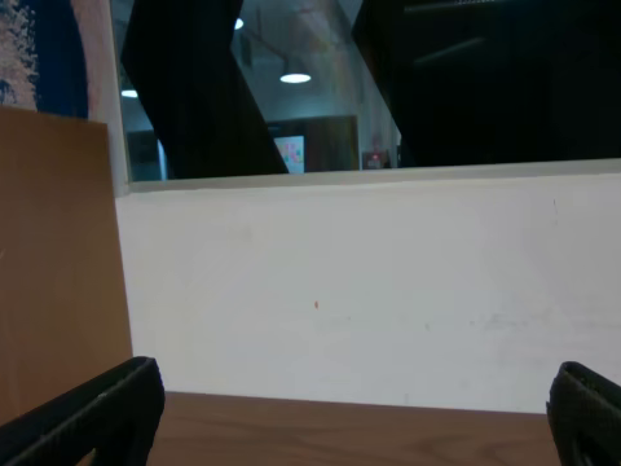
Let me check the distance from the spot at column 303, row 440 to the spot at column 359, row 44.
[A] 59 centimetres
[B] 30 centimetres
A
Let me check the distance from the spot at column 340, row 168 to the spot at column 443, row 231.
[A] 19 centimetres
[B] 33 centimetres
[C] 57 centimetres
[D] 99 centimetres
A
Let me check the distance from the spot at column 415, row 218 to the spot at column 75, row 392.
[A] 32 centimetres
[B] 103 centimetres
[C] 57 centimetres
C
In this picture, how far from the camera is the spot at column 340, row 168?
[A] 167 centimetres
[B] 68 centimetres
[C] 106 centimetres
B
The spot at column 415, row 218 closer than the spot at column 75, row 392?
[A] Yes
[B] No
B
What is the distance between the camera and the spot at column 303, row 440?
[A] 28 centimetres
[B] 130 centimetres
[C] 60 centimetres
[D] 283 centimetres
C
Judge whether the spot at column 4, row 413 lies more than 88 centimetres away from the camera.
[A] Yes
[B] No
B
